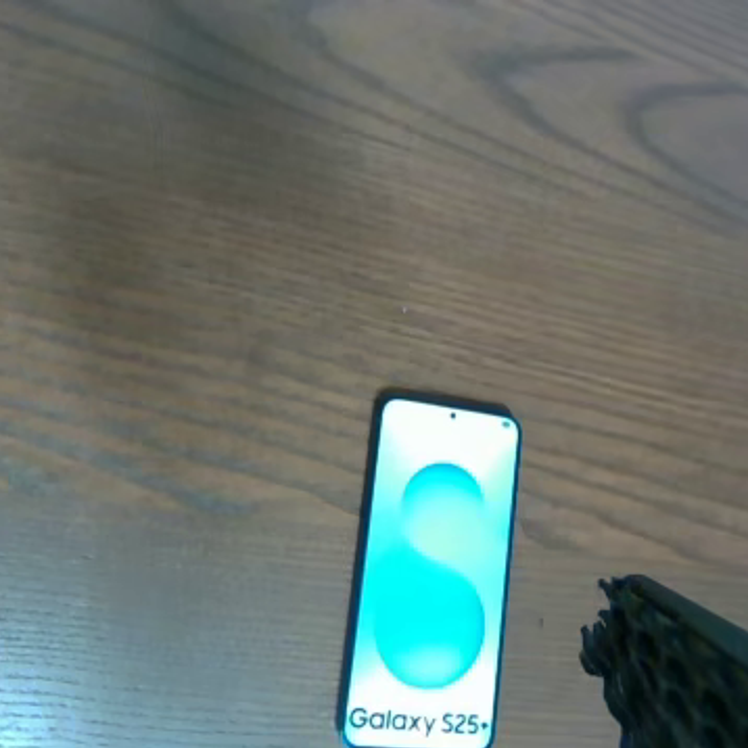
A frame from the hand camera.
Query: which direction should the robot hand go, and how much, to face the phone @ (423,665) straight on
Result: 6.4 cm right; 17.8 cm down
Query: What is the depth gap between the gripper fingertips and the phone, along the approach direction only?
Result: about 14.5 cm
